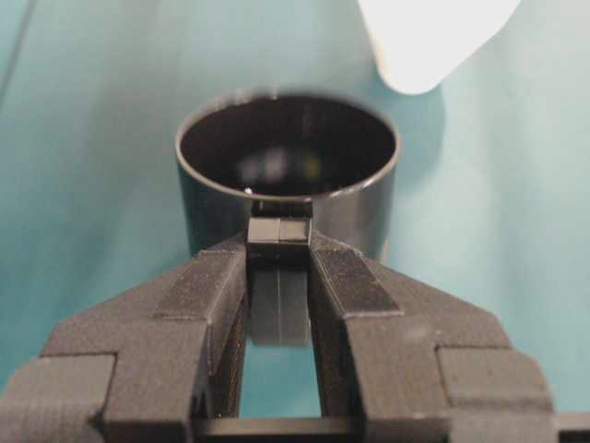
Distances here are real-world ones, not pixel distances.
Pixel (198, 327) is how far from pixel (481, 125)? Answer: Approximately 211 millimeters
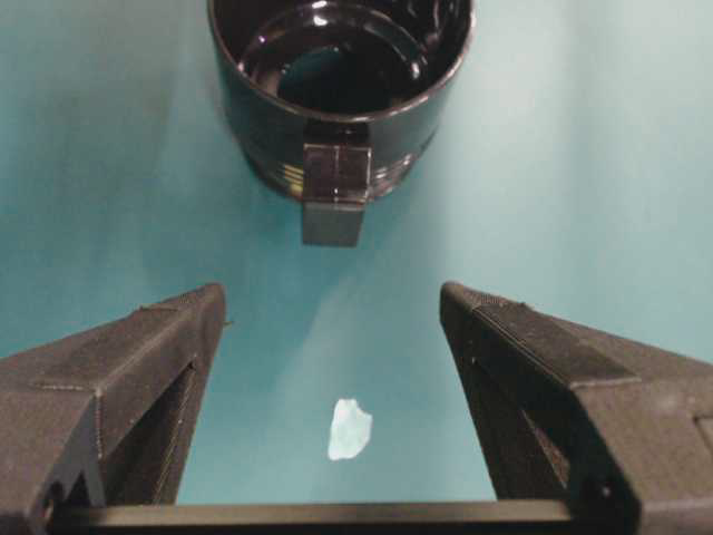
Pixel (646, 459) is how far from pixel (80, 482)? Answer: Approximately 69 millimeters
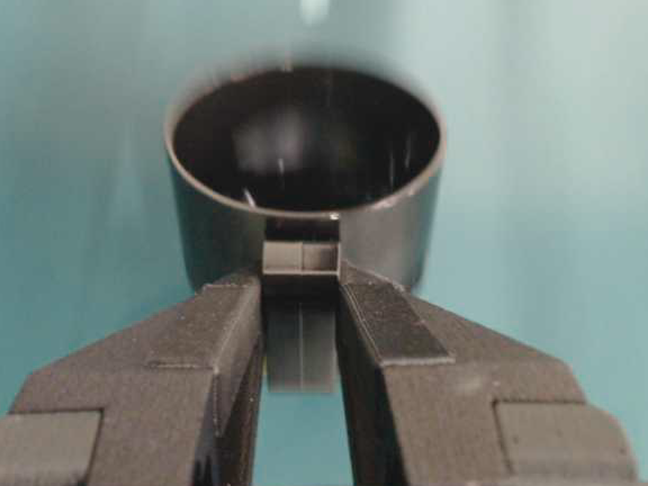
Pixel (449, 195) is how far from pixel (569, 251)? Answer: Approximately 48 millimeters
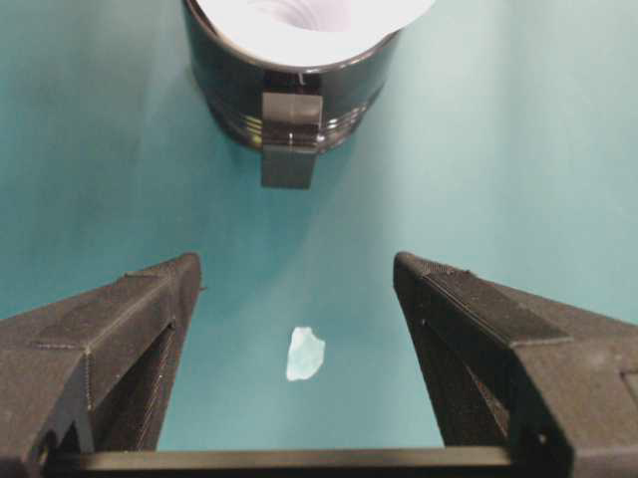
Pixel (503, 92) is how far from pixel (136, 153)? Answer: Approximately 142 millimeters
